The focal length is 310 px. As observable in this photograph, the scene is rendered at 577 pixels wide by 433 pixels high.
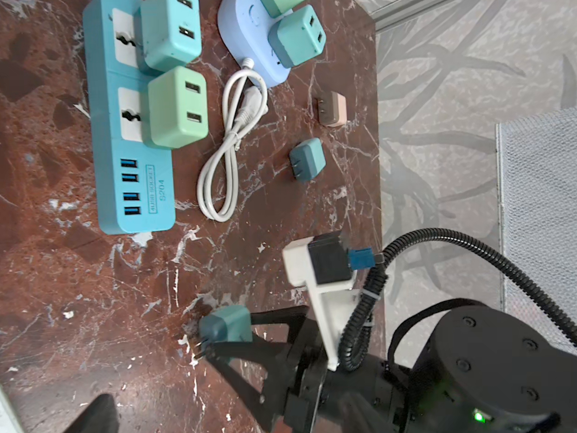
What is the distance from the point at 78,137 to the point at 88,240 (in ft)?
0.23

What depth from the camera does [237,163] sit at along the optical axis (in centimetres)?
34.6

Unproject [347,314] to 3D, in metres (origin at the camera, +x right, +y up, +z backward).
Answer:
(0.042, -0.070, -0.245)

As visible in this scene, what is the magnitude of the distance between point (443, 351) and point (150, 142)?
0.22 meters

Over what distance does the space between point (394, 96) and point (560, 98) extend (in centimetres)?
26.0

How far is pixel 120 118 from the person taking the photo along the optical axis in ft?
0.66

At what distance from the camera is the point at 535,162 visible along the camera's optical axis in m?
0.62

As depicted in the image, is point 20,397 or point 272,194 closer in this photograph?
point 20,397

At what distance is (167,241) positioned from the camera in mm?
263

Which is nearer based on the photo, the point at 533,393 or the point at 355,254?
the point at 533,393

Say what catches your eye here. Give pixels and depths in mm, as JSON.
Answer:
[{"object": "blue power strip", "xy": [130, 117], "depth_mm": 210}]

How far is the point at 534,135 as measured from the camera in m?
0.59

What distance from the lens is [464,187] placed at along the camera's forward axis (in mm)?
687

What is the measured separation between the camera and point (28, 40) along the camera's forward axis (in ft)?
0.59

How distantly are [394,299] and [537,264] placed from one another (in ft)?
0.82

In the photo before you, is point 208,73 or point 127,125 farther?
point 208,73

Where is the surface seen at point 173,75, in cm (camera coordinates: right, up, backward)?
(-7.3, 8.3, -19.1)

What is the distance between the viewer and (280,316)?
0.992 feet
